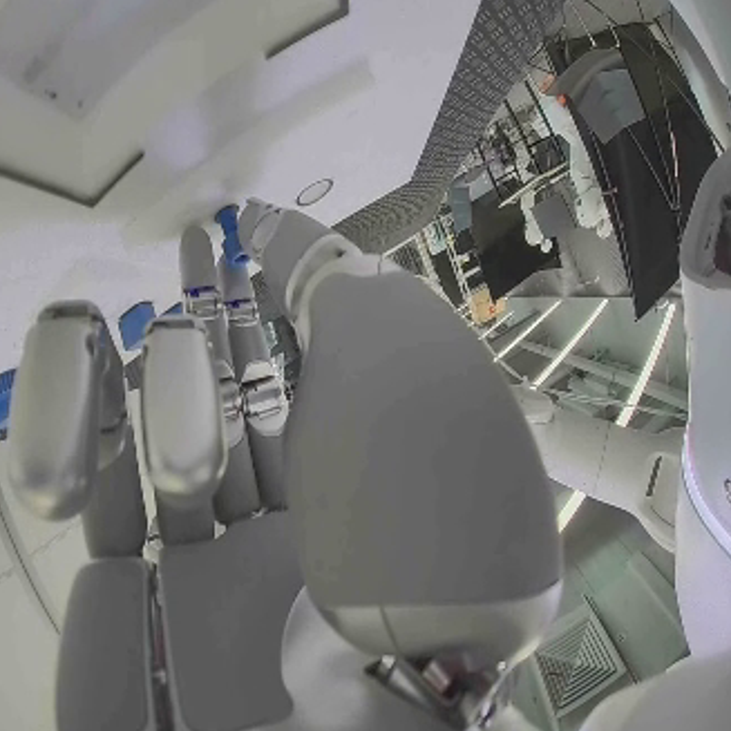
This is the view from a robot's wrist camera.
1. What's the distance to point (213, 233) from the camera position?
Around 12.3 centimeters.
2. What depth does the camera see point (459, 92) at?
It's about 14.2 centimeters away.
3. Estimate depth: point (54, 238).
I'd say 5.8 centimeters.
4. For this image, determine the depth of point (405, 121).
Depth: 13.8 centimeters.
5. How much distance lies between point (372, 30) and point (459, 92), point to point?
Roughly 9.9 centimeters.
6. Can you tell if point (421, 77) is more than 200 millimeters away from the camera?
no
